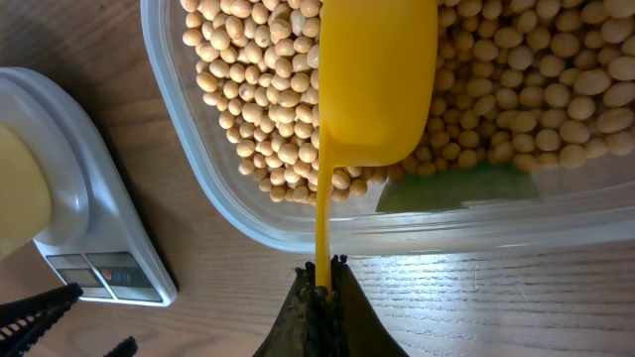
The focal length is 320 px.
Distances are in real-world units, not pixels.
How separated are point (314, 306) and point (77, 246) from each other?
30.3cm

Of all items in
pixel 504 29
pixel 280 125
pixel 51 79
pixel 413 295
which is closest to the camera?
pixel 504 29

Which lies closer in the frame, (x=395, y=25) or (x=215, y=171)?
(x=395, y=25)

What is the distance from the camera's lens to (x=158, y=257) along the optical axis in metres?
0.270

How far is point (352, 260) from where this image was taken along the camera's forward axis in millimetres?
200

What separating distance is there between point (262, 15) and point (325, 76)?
0.042 metres

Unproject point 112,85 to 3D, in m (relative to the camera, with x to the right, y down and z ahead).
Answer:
(-0.144, -0.065, 0.228)

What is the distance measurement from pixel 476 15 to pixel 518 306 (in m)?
0.149

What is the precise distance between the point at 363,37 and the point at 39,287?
523 millimetres

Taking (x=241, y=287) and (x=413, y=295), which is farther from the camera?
(x=241, y=287)

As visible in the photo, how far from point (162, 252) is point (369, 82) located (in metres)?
0.259

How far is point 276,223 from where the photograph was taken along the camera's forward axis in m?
0.121

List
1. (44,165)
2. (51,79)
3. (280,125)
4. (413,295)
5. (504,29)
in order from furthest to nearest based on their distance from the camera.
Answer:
(51,79) > (44,165) > (413,295) > (280,125) > (504,29)

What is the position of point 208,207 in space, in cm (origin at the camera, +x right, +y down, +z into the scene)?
(-7.6, 2.2, 23.2)

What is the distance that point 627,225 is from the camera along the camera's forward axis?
0.074 m

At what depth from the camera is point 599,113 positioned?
88 millimetres

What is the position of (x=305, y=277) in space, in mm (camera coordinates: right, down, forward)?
(-2, 26, 85)

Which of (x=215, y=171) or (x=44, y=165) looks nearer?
(x=215, y=171)

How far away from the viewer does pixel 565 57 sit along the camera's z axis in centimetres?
9.0

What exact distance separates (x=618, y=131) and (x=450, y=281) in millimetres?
117

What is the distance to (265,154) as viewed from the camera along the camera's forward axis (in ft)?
0.406

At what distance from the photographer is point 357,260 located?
19.8 cm

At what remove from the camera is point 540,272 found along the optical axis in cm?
15.7
